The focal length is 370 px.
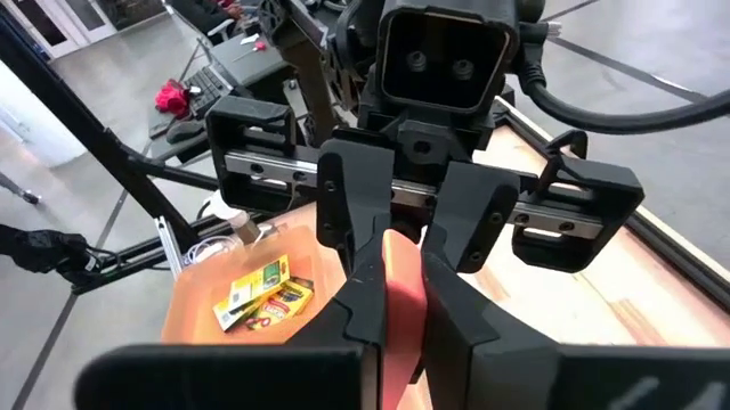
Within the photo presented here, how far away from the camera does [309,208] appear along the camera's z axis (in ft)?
2.551

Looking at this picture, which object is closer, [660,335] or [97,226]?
[660,335]

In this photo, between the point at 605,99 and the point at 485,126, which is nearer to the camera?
the point at 485,126

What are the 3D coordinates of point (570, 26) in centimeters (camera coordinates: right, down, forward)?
(168.0, -147.5, 300.1)

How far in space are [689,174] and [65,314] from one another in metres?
3.210

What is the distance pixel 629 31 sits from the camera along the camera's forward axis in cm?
266.5

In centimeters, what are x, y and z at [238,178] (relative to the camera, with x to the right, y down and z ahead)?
(-6.1, -1.4, 17.8)

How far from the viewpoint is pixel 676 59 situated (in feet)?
7.457

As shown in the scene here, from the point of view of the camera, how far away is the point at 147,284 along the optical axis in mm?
2020

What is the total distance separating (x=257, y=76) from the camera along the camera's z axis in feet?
3.512

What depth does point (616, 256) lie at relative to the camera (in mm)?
505

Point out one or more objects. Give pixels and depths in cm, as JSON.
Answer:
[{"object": "stick", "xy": [402, 284], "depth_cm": 8.6}]

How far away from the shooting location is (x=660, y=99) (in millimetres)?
2072

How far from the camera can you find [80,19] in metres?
4.475

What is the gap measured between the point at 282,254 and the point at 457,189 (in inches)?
22.34

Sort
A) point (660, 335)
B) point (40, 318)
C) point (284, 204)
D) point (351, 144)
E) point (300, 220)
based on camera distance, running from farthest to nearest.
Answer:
point (40, 318)
point (300, 220)
point (660, 335)
point (284, 204)
point (351, 144)

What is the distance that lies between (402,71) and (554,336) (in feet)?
1.428

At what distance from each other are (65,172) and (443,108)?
4.216m
